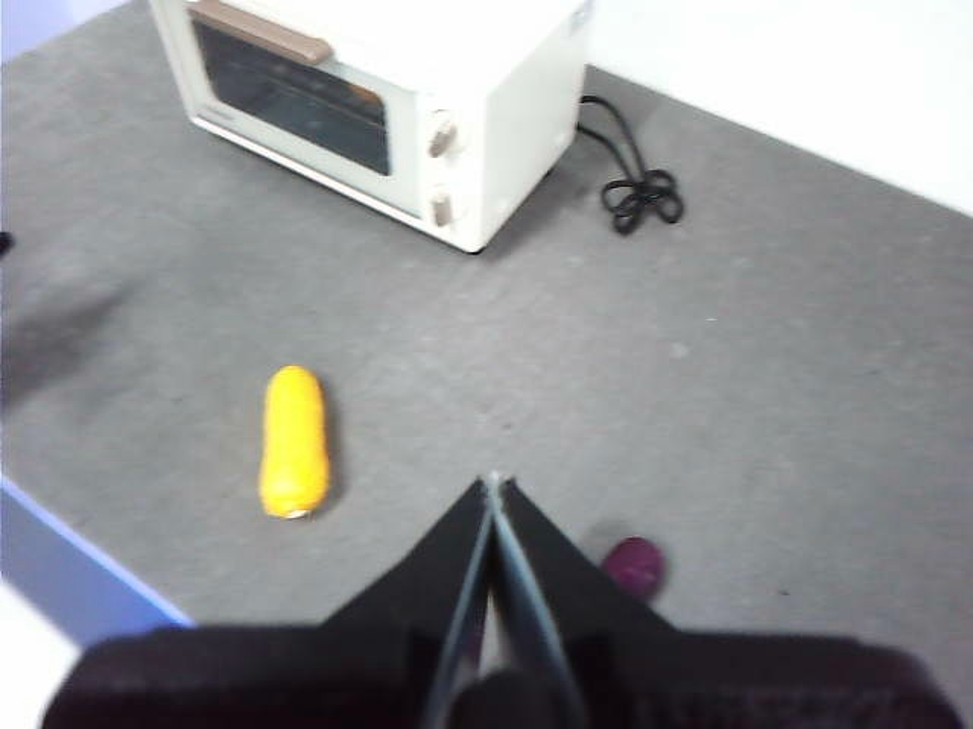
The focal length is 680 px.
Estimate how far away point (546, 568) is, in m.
0.094
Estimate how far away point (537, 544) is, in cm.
10.1
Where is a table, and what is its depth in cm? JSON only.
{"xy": [760, 366], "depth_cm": 63.7}
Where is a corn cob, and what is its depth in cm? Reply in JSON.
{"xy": [292, 439], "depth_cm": 51.9}
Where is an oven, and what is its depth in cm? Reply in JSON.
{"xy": [500, 91], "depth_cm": 53.7}
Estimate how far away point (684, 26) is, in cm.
80.4
